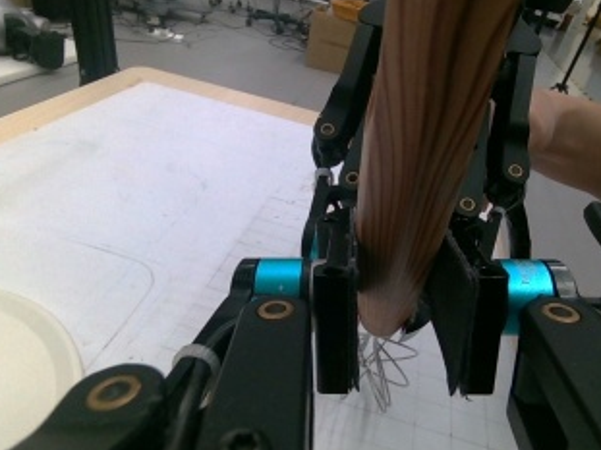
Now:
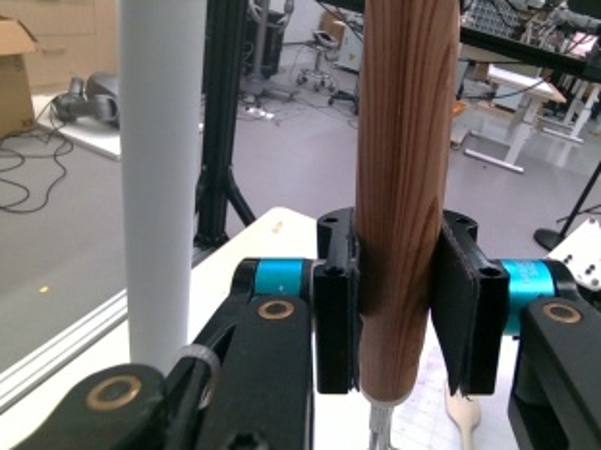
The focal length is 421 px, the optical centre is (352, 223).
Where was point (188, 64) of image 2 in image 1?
out of view
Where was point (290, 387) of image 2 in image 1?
on the gripper
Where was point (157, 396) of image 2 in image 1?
on the gripper
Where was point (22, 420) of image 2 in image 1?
out of view
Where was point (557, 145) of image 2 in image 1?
hidden
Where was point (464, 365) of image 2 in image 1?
on the gripper
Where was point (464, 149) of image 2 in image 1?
hidden
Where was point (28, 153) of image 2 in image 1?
out of view
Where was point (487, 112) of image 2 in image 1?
hidden
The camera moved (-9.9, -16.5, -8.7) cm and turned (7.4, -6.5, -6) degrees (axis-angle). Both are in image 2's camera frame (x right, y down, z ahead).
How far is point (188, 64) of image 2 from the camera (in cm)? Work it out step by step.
Match in image 1: out of view, so can't triangulate
Depth ≈ 9.6 cm
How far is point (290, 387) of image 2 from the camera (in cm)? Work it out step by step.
Match in image 1: it moves with the camera, so can't triangulate
Depth ≈ 5.4 cm
